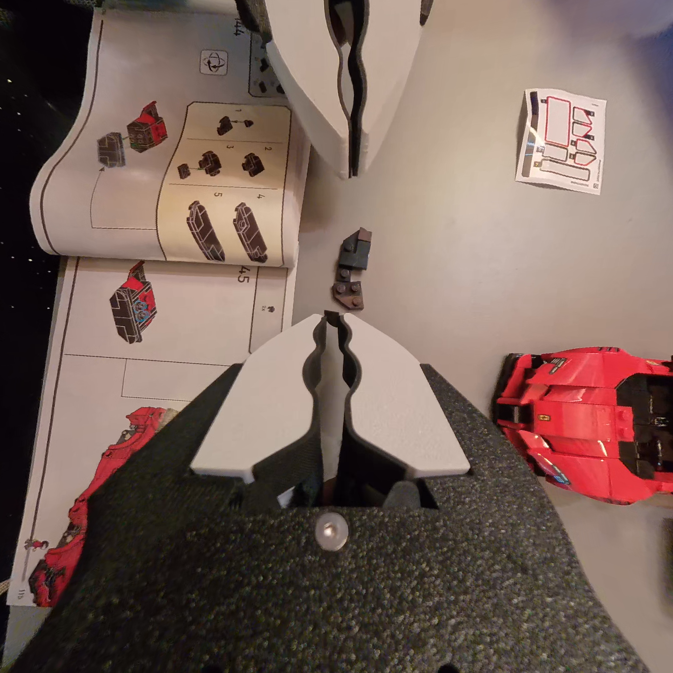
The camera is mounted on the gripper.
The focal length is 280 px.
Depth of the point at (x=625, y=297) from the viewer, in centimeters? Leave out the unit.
16.7
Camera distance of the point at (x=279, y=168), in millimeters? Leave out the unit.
155
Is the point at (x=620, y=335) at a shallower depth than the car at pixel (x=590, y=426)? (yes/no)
no
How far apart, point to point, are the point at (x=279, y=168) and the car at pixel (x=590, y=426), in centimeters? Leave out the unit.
20.2
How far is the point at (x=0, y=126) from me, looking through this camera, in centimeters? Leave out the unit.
15.9
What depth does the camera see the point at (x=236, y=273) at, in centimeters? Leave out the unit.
16.0
